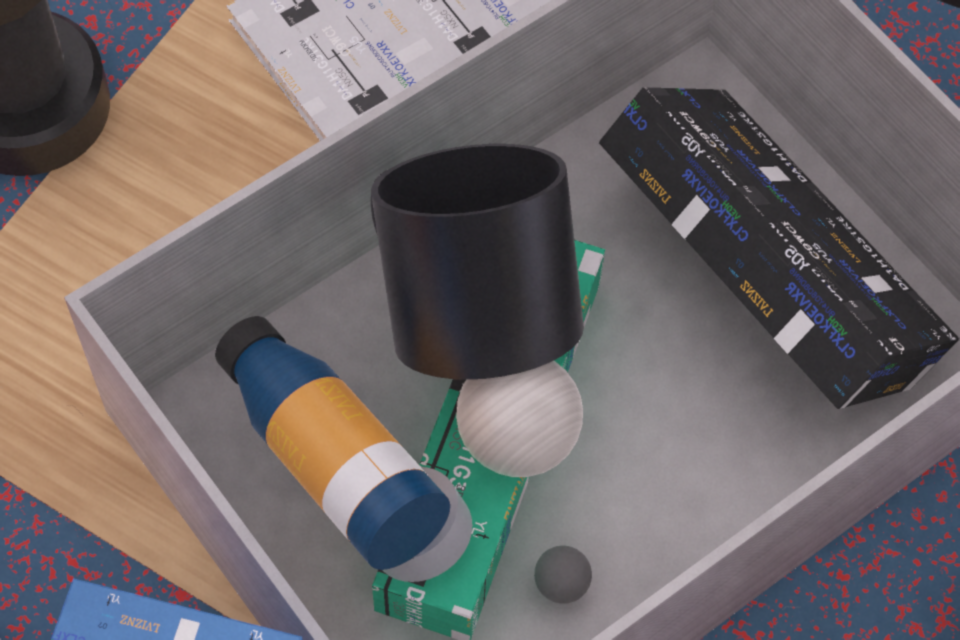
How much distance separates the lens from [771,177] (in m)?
0.965

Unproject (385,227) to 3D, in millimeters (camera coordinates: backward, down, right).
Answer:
(-857, -40, -41)

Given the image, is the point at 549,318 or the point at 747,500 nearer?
the point at 549,318

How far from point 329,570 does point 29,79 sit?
0.284m

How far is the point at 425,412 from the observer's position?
96.4cm

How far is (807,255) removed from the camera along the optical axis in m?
0.919

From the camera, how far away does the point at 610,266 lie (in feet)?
3.287

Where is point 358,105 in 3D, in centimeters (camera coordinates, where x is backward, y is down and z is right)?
(-103.0, -11.1, -6.3)

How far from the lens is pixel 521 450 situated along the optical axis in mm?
868

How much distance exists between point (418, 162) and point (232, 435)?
165mm

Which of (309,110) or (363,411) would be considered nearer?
(363,411)

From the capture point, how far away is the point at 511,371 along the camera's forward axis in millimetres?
864

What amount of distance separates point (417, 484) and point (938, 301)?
0.313m

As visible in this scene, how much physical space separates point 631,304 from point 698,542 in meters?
0.129

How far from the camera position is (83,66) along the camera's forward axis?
3.320 feet

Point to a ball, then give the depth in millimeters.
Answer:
(521, 420), 864 millimeters

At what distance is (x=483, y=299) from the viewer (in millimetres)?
848
